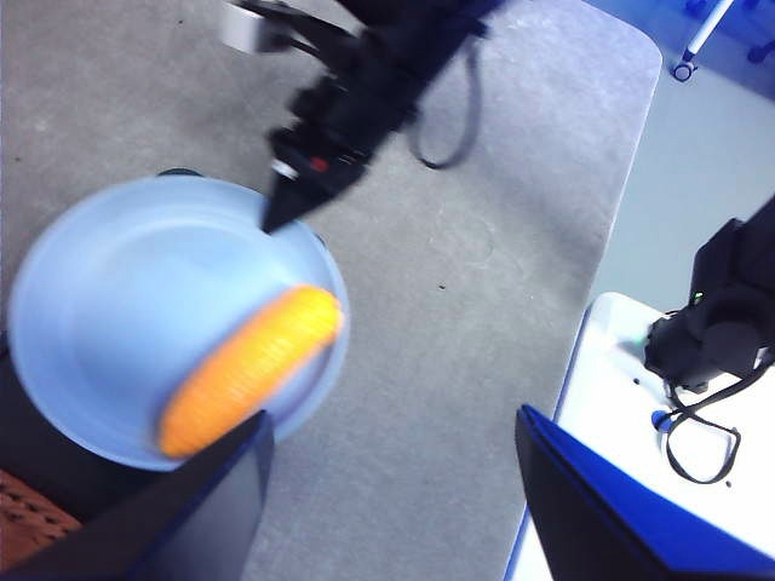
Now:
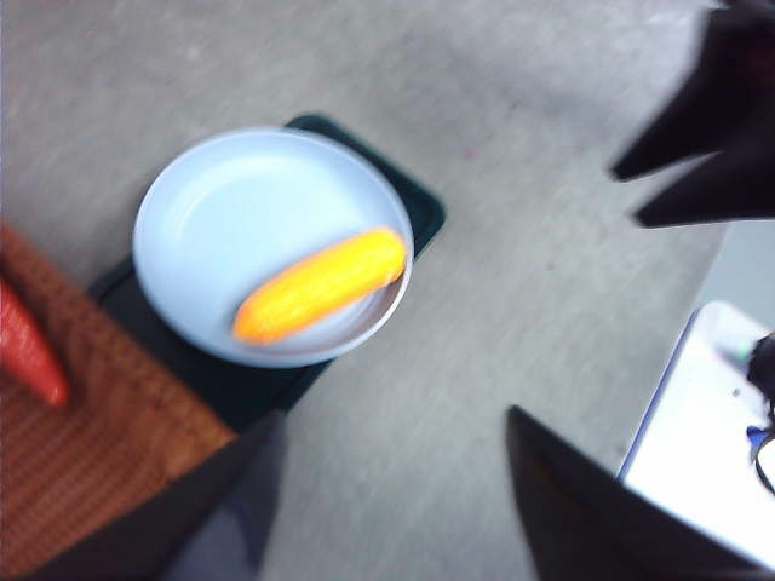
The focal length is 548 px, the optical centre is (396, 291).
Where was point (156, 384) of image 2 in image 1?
[11, 494]
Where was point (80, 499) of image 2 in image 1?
out of view
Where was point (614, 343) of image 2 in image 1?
[513, 352]
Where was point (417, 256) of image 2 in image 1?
hidden
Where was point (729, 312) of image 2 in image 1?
[621, 301]
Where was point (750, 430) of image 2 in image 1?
[655, 415]
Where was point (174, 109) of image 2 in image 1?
[26, 187]
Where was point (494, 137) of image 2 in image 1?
[371, 164]
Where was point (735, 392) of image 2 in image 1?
[635, 380]
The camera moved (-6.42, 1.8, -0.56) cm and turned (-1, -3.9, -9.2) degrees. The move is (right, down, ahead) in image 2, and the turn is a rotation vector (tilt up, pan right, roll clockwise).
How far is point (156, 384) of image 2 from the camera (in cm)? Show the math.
Match in image 1: (11, 494)
Lens distortion: small
Corrected for the turn = (11, 494) rotated by (1, 3.9, 9.2) degrees = (41, 416)
Parallax in x = 41 - 156 = -115 px
Pixels from centre = 41 - 396 = -355 px
Depth = (focal length * move right - pixels from centre * move ahead) / parallax = (548 * (-6.42) - (-355) * (-0.56)) / (-115) = (-3518.16 - 198.8) / (-115) = -3716.96 / (-115) = 32.3 cm
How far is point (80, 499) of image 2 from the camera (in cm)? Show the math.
Match in image 1: out of view, so can't triangulate
Depth by eye ≈ 33.4 cm
